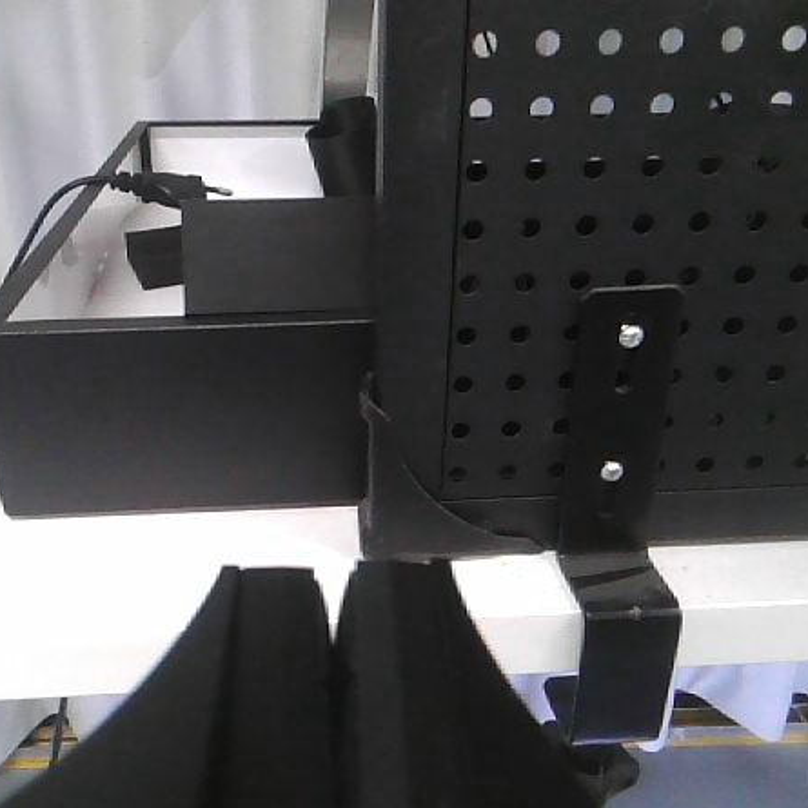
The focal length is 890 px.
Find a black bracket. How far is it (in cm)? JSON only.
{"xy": [630, 325], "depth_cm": 25.8}
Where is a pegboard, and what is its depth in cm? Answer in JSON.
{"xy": [699, 146], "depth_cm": 23.9}
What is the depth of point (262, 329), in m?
0.289
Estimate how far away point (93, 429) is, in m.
0.302
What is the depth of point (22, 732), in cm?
126.9
